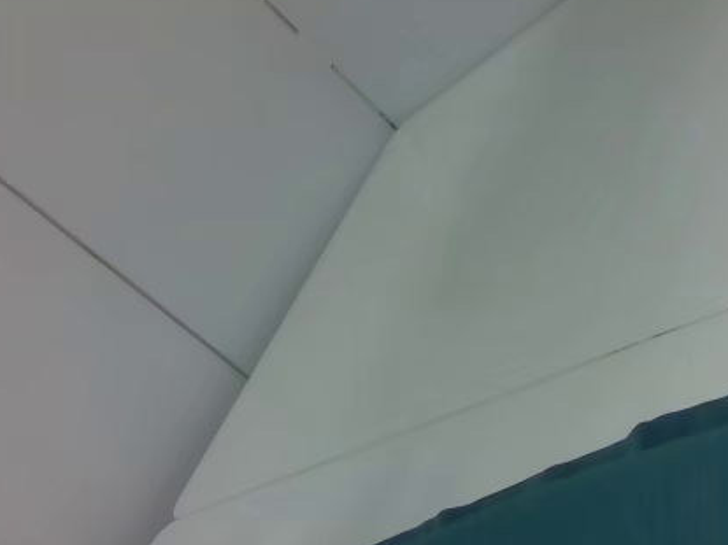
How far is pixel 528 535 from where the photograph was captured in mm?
481

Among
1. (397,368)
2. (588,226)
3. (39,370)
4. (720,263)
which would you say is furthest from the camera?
(39,370)

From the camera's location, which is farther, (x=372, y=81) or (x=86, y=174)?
(x=372, y=81)

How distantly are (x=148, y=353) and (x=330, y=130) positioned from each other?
362 mm

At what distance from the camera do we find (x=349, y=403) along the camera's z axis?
814 mm

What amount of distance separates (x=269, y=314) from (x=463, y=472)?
0.591 m

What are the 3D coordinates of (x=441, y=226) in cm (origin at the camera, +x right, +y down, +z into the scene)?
(6.8, -4.0, 93.4)

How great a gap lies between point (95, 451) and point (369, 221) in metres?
0.365

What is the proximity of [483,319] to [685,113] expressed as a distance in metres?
0.189

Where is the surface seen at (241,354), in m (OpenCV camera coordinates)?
(-0.130, 0.088, 1.130)

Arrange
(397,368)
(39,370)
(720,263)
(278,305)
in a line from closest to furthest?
(720,263) → (397,368) → (39,370) → (278,305)

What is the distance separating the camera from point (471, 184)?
948 mm

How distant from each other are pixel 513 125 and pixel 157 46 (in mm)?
429

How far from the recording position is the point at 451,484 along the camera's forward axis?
1.964 ft

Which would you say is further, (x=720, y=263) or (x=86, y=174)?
(x=86, y=174)

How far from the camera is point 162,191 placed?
1136 mm

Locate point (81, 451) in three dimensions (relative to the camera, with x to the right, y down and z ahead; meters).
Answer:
(-0.268, 0.171, 1.020)

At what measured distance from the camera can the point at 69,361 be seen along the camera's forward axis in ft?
3.406

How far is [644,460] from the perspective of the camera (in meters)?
0.460

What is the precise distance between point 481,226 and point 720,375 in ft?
1.296

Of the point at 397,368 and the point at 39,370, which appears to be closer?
the point at 397,368

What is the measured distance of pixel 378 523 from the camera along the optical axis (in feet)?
2.092

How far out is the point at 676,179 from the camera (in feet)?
2.104
